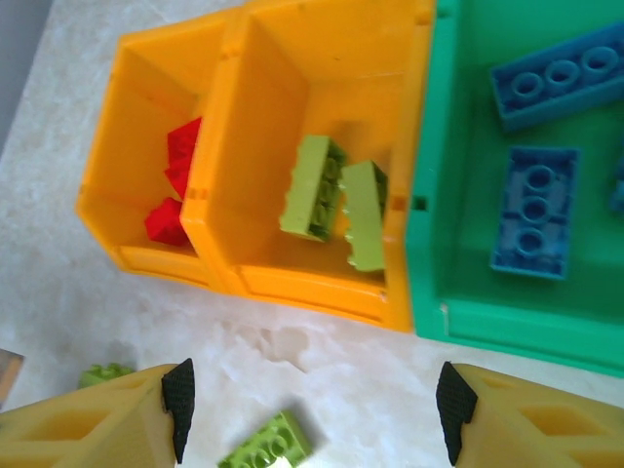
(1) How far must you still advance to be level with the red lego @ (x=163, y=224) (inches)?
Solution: About 7.9 inches.
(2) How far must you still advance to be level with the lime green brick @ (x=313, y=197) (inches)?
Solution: About 6.0 inches.
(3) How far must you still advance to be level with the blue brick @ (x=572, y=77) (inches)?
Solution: About 5.3 inches.
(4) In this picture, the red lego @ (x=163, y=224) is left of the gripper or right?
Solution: Left.
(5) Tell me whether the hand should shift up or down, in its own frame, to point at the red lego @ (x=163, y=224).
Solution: Down.
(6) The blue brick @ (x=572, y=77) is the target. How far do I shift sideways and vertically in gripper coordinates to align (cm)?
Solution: Right by 12.9 centimeters / up by 6.2 centimeters.
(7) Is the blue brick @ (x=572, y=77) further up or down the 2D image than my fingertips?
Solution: Up.
